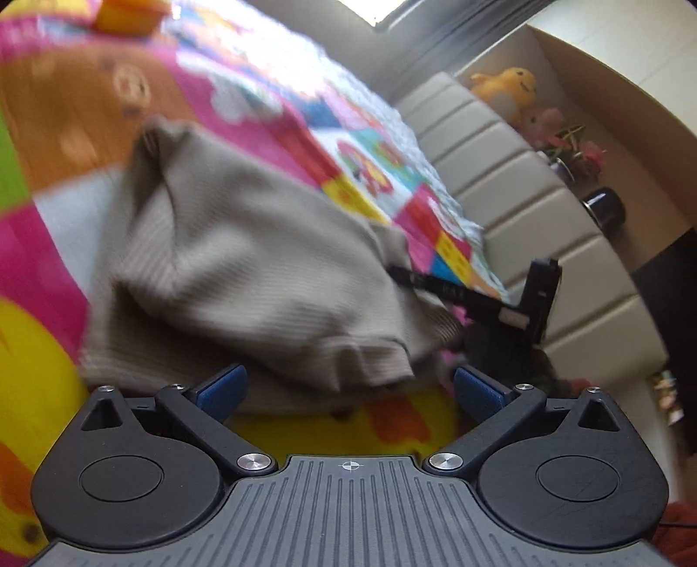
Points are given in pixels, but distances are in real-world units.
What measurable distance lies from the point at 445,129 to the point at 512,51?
0.703m

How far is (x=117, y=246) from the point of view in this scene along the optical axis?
0.153m

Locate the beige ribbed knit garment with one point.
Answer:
(244, 271)

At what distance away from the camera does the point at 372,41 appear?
5.743 ft

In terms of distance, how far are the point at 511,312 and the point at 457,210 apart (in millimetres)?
707

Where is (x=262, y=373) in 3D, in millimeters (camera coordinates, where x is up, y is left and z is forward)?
(-50, 51, 180)

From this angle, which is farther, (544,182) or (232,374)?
(544,182)

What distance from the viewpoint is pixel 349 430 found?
0.703 ft

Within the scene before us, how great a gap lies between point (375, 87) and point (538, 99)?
1.159 m

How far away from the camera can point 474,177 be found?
97.4cm

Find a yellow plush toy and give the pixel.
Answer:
(507,89)

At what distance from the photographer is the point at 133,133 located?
20.2 cm

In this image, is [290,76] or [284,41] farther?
[284,41]

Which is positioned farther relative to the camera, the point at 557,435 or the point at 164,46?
the point at 164,46

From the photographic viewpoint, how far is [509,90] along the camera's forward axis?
1.197 metres

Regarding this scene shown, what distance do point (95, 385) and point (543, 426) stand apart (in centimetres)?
18.3

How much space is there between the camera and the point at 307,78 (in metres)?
0.656

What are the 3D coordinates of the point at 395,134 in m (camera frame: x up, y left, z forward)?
(0.497, -0.150, 0.975)

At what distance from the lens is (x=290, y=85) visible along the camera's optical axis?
52.3 cm
